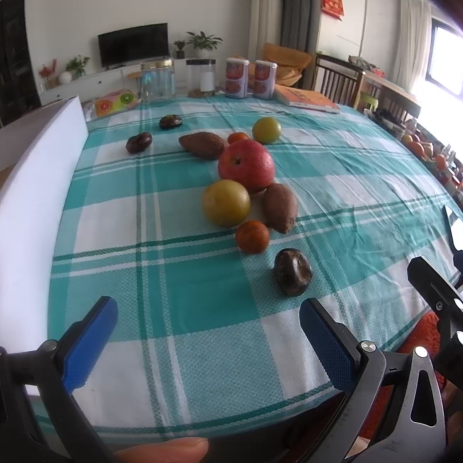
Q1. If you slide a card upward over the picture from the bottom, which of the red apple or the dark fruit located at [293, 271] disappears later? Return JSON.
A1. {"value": "the red apple"}

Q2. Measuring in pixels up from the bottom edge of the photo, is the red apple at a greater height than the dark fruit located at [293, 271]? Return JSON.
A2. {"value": "yes"}

